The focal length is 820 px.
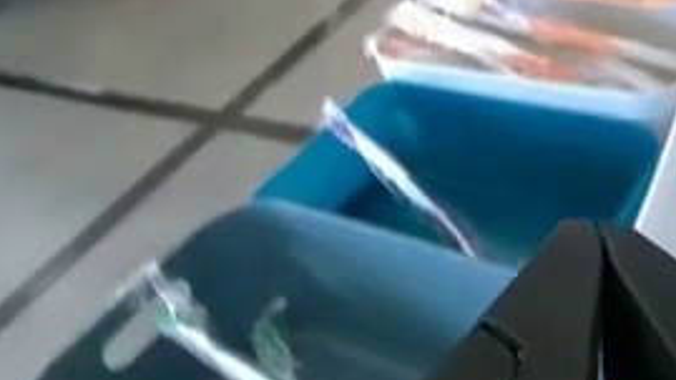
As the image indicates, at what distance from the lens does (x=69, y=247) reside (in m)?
2.034

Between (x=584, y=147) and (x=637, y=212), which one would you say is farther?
(x=584, y=147)

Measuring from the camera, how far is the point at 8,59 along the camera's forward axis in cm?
293.5

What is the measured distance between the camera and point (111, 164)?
2.259 meters

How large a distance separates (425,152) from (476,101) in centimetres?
6.0

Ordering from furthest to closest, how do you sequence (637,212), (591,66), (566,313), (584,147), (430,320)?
(591,66)
(584,147)
(430,320)
(637,212)
(566,313)

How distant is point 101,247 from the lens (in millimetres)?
1998

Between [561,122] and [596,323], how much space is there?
14.49 inches

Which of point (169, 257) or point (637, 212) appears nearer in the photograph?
point (637, 212)

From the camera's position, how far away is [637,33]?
496 mm

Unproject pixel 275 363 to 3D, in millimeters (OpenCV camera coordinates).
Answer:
(-27, 82, 411)

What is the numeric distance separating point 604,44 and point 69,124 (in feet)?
7.187

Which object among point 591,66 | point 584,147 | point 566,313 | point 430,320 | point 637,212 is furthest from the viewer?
point 591,66

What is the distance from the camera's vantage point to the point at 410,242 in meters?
0.362

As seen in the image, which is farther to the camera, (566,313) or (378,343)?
(378,343)

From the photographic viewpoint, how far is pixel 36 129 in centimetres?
250.5

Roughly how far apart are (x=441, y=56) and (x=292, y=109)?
1.770m

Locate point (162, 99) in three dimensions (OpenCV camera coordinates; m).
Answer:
(-0.481, -0.261, 2.467)

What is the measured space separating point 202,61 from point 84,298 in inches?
37.48

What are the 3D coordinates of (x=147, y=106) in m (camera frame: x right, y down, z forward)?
(-0.517, -0.238, 2.451)

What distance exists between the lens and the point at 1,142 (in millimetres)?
2502

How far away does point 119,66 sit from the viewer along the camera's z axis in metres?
2.694

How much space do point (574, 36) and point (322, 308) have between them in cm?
22.8
